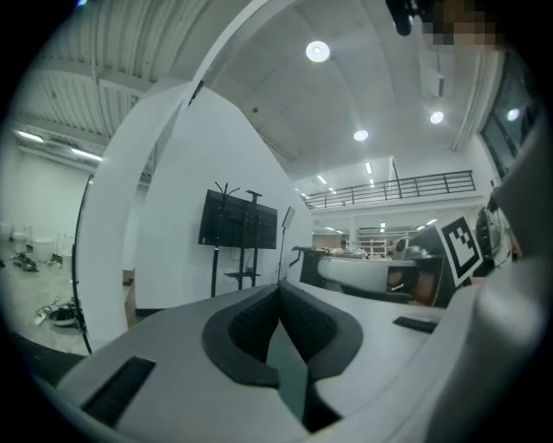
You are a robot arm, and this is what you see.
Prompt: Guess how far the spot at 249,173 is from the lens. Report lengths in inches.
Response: Around 83.3 in.

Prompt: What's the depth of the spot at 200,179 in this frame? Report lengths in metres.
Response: 1.493 m.

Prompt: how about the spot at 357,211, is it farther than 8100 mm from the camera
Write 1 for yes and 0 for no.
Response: 0

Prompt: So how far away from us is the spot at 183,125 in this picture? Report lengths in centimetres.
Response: It's roughly 128.6 cm from the lens.

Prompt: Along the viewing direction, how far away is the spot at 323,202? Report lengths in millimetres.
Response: Its depth is about 5399 mm.

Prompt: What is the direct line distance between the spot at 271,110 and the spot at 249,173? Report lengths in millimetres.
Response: roughly 3319 mm

